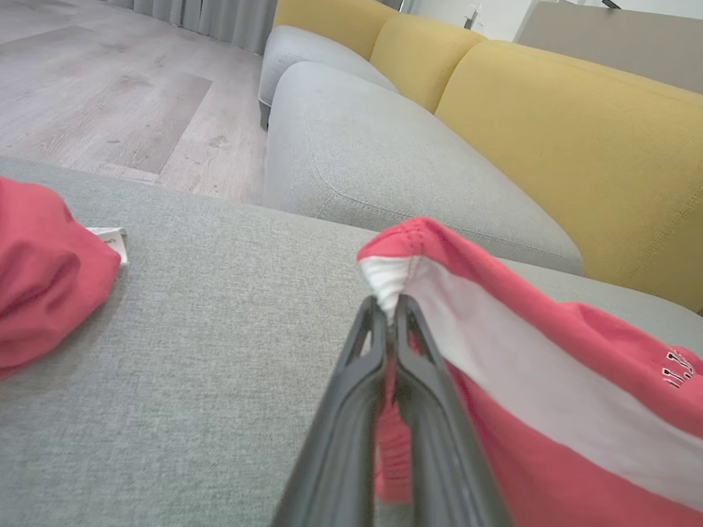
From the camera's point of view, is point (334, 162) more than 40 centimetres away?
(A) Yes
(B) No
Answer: (A)
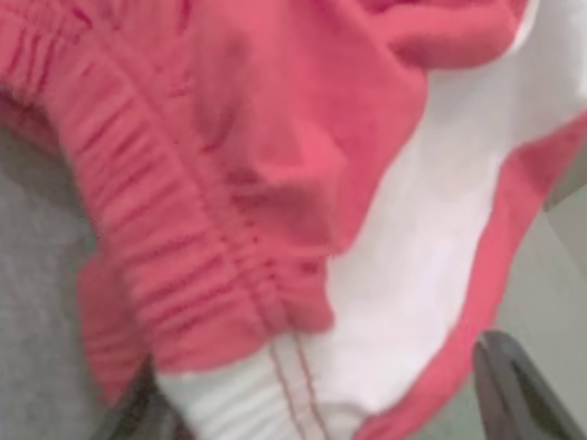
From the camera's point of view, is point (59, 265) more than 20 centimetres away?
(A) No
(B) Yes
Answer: (A)
